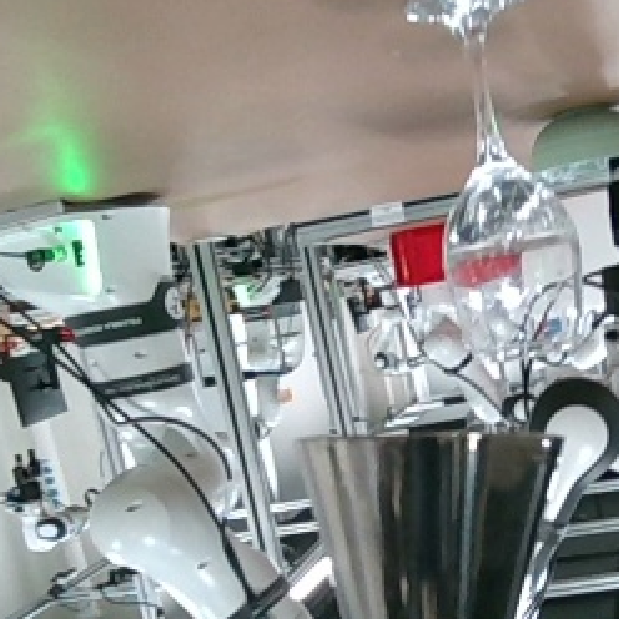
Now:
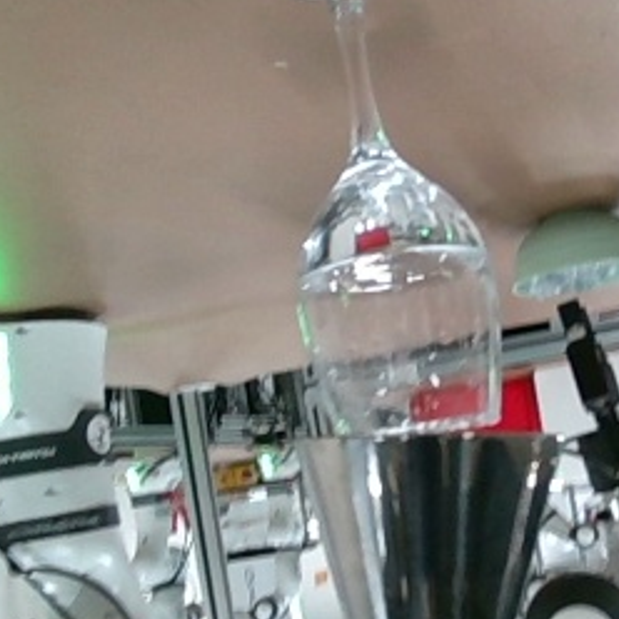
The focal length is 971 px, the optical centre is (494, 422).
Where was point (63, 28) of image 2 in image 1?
[252, 49]
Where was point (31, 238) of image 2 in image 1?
[144, 155]
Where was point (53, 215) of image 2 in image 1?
[172, 141]
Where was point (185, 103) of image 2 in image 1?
[313, 76]
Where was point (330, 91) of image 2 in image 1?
[423, 62]
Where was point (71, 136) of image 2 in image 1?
[218, 99]
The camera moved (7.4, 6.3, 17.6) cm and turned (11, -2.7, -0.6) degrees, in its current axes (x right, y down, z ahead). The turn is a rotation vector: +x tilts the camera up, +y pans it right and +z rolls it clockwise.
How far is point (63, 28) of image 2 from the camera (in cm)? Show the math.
Same point in image 1: (252, 49)
Lens distortion: small
Without the rotation = (252, 49) rotated by (-11, 2.7, 0.6) degrees = (314, 251)
Shift in x = 314 - 63 = 251 px
Pixels from centre = 314 - 494 = -180 px
Depth = (focal length * move right - pixels from centre * move ahead) / shift = (971 * 7.4 - (-180) * 17.6) / 251 = (7185.4 - (-3168)) / 251 = 10353.4 / 251 = 41.2 cm
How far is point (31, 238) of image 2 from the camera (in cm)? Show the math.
Same point in image 1: (144, 155)
Lens distortion: small
Without the rotation = (144, 155) rotated by (-11, 2.7, 0.6) degrees = (207, 347)
Shift in x = 207 - 31 = 176 px
Pixels from centre = 207 - 494 = -287 px
Depth = (focal length * move right - pixels from centre * move ahead) / shift = (971 * 7.4 - (-287) * 17.6) / 176 = (7185.4 - (-5051.2)) / 176 = 12236.6 / 176 = 69.5 cm
